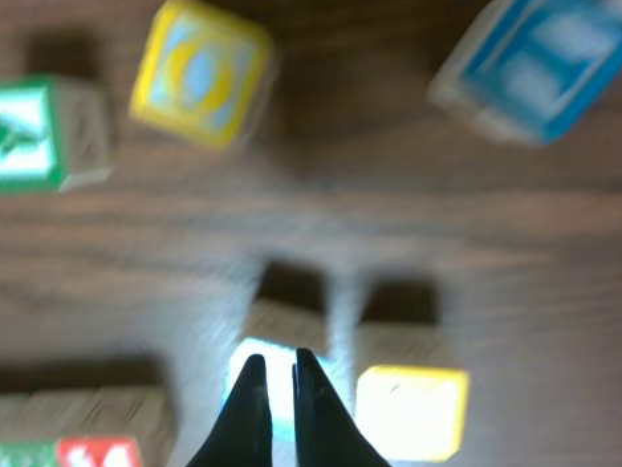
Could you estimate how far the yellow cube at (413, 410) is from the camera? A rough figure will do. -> 5 inches
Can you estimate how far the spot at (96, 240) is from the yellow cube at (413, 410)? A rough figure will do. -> 5 inches
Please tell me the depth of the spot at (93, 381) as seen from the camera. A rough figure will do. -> 7 inches
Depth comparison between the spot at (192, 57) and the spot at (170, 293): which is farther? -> the spot at (170, 293)
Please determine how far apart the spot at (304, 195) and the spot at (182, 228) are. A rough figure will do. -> 2 inches
